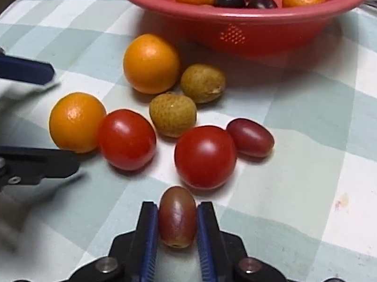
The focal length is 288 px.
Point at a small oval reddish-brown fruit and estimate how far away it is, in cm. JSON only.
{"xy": [176, 217], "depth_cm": 12.1}
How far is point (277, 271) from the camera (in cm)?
7.6
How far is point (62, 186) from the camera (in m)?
0.164
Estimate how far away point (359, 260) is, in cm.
11.2
